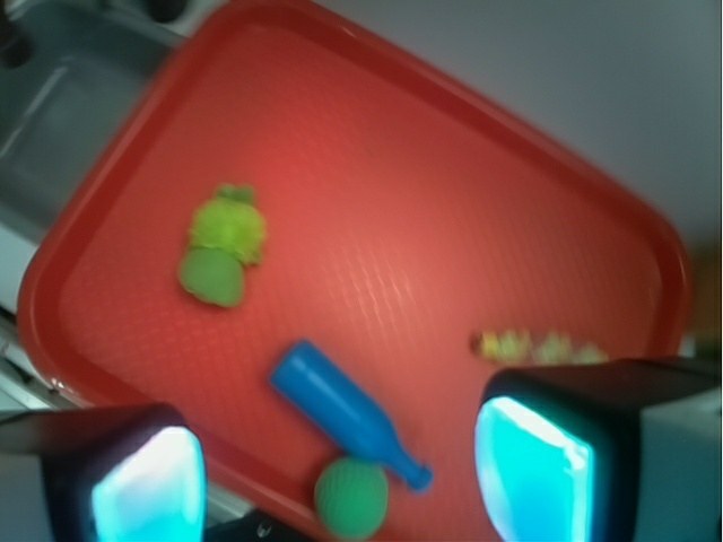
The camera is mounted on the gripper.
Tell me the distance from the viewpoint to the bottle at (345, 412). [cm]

19.6 centimeters, roughly.

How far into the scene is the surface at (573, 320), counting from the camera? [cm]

Around 24.7 centimeters.

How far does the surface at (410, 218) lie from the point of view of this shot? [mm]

Estimated at 243 millimeters.

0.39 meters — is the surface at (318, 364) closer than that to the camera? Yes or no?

yes

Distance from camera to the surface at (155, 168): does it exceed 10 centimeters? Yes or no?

yes

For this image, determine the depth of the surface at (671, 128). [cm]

Approximately 27.3 centimeters.

